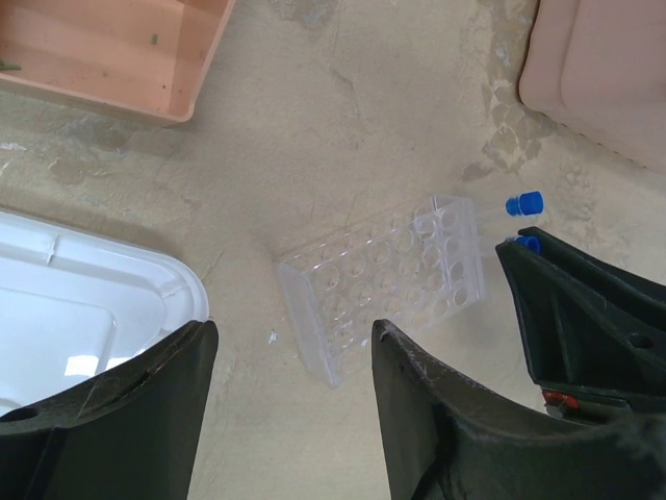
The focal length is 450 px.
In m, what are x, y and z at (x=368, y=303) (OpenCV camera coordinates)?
(0.024, 0.037, 0.311)

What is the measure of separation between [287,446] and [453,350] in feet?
0.505

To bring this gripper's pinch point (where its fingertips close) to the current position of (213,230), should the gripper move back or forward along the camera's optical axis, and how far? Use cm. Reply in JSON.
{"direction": "forward", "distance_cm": 9.7}

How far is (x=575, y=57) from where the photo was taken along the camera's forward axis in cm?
30.2

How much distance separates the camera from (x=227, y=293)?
255mm

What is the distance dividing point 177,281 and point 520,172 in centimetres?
28.5

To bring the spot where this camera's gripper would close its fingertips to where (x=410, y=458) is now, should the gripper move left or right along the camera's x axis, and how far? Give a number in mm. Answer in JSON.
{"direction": "right", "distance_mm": 30}

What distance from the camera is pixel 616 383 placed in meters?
0.213

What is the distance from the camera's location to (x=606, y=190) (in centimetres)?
44.2

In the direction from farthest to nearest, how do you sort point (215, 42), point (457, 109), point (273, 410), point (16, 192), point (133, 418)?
point (457, 109) → point (273, 410) → point (16, 192) → point (215, 42) → point (133, 418)

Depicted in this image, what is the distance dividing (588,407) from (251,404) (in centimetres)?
18.7

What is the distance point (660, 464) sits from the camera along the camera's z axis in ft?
0.106

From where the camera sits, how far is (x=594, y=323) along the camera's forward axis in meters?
0.219

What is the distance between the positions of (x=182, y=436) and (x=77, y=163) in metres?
0.153

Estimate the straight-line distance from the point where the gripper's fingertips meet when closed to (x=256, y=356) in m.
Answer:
0.135

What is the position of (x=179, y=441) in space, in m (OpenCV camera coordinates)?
(-0.037, 0.046, 0.106)

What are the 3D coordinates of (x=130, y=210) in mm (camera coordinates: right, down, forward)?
(-102, -20, 220)

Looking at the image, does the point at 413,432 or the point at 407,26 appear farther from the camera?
the point at 407,26

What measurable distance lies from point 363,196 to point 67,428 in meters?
0.247

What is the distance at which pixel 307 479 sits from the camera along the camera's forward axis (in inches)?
12.27

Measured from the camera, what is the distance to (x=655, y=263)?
523mm

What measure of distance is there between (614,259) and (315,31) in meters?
0.398

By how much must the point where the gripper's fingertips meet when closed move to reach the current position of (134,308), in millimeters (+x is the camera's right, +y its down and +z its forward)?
(-87, 3, 75)

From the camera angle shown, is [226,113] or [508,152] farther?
[508,152]

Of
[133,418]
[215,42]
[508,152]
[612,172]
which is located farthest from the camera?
[612,172]

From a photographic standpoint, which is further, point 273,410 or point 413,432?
point 273,410

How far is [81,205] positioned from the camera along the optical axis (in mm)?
208
